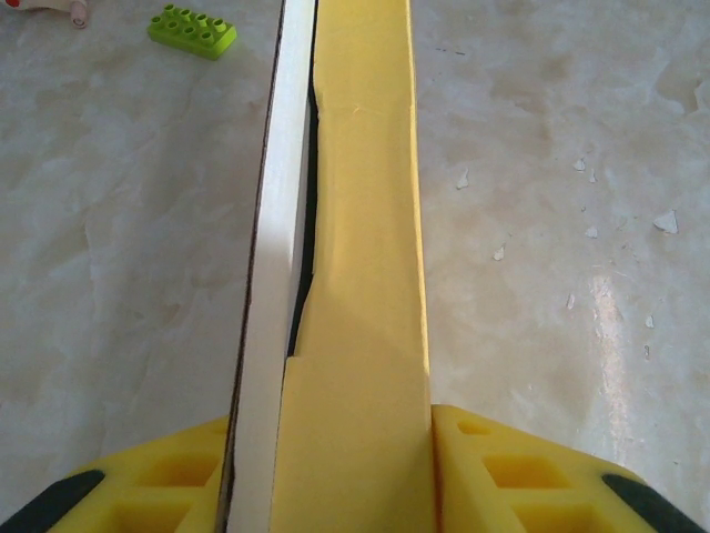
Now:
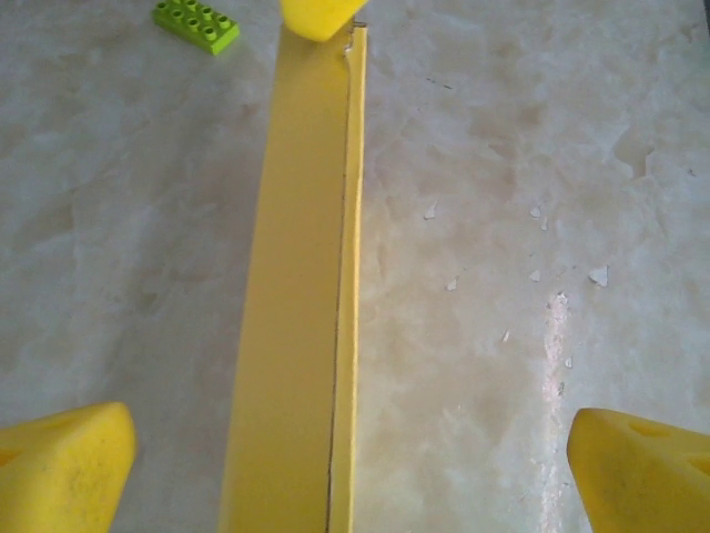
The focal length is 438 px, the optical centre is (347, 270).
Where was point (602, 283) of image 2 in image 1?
[672, 230]
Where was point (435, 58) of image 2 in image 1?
[442, 27]
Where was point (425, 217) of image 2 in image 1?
[457, 186]
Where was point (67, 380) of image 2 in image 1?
[93, 406]
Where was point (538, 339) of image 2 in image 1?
[608, 300]
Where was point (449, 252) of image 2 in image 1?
[490, 220]
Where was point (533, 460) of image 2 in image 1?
[628, 438]
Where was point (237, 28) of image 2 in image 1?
[234, 30]
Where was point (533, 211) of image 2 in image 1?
[576, 164]
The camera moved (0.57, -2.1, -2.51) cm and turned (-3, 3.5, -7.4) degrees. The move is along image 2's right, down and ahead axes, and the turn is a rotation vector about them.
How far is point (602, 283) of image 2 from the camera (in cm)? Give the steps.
In image 1: (672, 230)
Lens distortion: small
Without the rotation = (672, 230) rotated by (3, -3.5, 7.4) degrees = (637, 248)
Disparity in x = 637 − 602 = 35 px
Pixels from centre = 637 − 347 = 290 px
Depth = (focal length × move right − pixels from centre × move ahead) ÷ disparity = (438 × 0.57 − 290 × (-2.51)) ÷ 35 = (249.66 − (-727.9)) ÷ 35 = 977.56 ÷ 35 = 27.9 cm
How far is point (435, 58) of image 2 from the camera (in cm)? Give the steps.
In image 1: (442, 27)
Lens distortion: small
Without the rotation = (442, 27) rotated by (3, -3.5, 7.4) degrees = (449, 13)
Disparity in y = 13 − 58 = -45 px
Pixels from centre = 13 − 270 = -257 px
Depth = (focal length × move down − pixels from centre × move ahead) ÷ disparity = (438 × (-2.1) − (-257) × (-2.51)) ÷ (-45) = (-919.8 − 645.07) ÷ (-45) = -1564.87 ÷ (-45) = 34.8 cm
